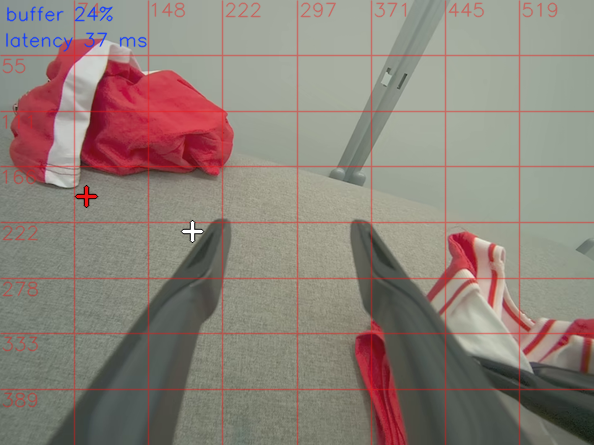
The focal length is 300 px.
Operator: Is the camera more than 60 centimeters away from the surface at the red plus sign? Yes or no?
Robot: no
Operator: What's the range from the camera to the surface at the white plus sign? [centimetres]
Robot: 25.6 centimeters
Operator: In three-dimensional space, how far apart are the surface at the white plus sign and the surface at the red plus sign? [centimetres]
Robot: 9.6 centimeters
